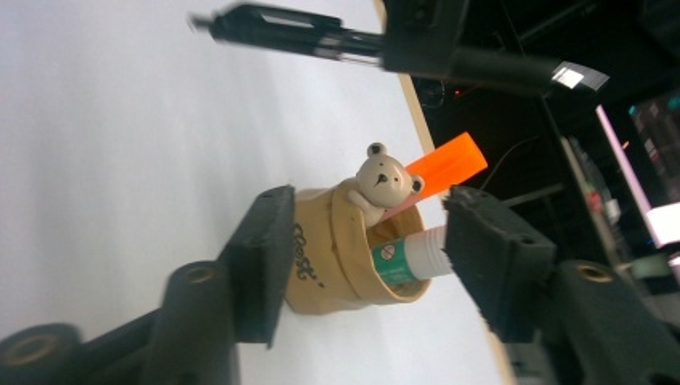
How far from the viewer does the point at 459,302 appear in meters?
0.391

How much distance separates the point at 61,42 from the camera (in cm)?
17.3

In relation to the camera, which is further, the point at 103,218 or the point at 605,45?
the point at 605,45

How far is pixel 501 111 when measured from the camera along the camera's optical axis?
1.709m

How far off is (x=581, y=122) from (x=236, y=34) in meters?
1.886

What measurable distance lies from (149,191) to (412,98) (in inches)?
18.03

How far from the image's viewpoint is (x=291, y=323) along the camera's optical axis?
217 mm

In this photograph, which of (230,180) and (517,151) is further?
(517,151)

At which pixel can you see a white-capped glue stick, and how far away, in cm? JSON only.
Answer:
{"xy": [409, 254], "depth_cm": 18.5}

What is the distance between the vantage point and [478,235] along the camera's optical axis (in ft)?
0.265

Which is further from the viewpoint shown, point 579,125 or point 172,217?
point 579,125

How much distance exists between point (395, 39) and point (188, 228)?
0.146 metres

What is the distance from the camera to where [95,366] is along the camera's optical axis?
54 millimetres

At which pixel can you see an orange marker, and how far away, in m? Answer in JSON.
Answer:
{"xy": [445, 164], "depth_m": 0.186}

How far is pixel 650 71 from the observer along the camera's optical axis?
172.8 cm

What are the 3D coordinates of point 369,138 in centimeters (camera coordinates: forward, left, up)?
(36.8, -3.2, 5.6)

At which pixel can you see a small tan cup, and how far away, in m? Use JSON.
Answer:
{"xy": [321, 257], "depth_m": 0.190}

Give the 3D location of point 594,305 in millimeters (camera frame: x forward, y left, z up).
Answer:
(55, -41, -18)

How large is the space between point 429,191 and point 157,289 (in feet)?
0.488

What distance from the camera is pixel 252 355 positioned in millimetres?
191
